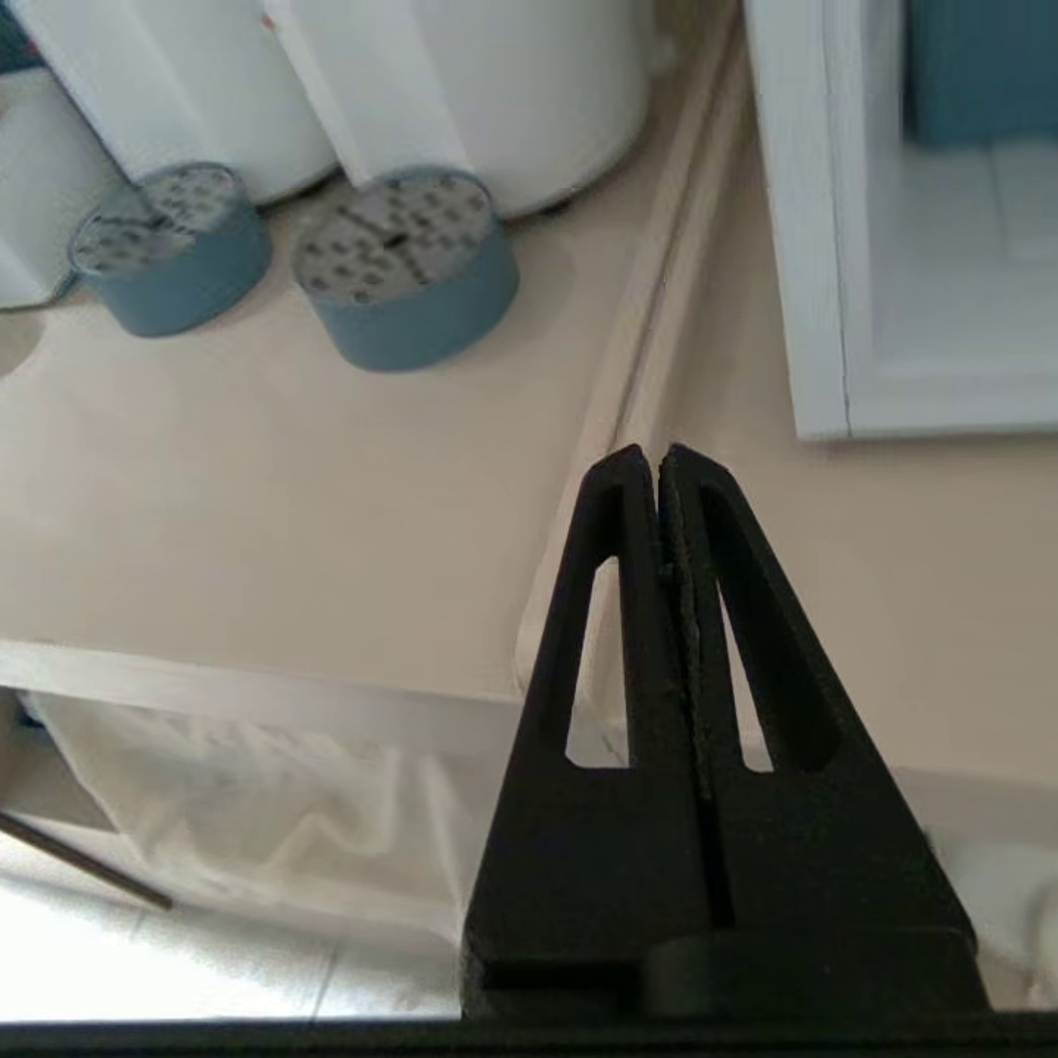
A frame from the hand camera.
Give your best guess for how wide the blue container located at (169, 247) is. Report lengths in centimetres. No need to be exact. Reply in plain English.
From the image, the width of the blue container located at (169, 247) is estimated at 11cm.
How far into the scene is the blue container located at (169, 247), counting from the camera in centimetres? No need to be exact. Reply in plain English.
The blue container located at (169, 247) has a depth from the camera of 59cm.
